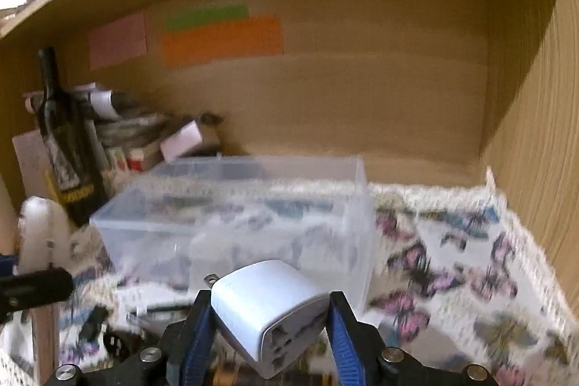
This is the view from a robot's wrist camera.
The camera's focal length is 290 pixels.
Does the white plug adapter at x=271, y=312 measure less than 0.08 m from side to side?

yes

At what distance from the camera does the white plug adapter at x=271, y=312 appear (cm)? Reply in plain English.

The camera sees the white plug adapter at x=271, y=312 at a depth of 9.7 cm.

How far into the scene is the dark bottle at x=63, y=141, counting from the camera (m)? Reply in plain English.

The dark bottle at x=63, y=141 lies at roughly 0.326 m from the camera.

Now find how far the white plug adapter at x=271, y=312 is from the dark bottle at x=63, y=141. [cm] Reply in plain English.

The vector from the dark bottle at x=63, y=141 to the white plug adapter at x=271, y=312 has a length of 40.1 cm.

